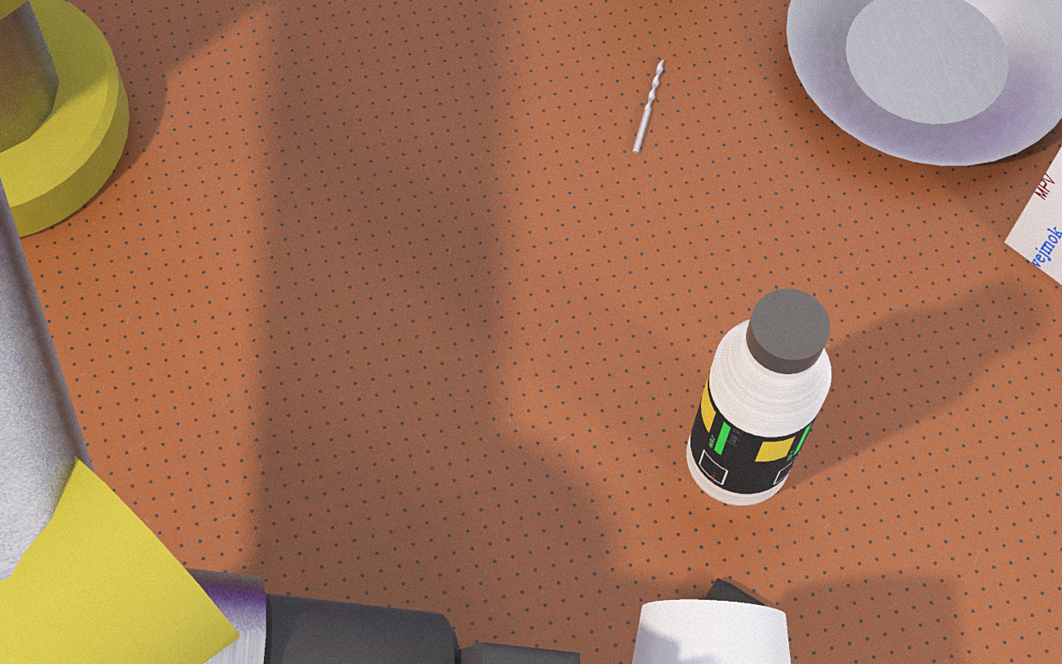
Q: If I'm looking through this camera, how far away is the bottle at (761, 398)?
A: Maybe 0.637 m.
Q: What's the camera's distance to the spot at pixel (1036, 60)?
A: I'd estimate 0.827 m.
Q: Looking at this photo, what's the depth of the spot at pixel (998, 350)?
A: About 0.767 m.
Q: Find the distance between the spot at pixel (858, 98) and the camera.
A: Somewhere near 0.817 m.
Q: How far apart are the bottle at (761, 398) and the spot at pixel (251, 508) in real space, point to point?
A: They're about 0.235 m apart.
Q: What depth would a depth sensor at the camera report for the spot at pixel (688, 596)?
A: It's 0.712 m away.
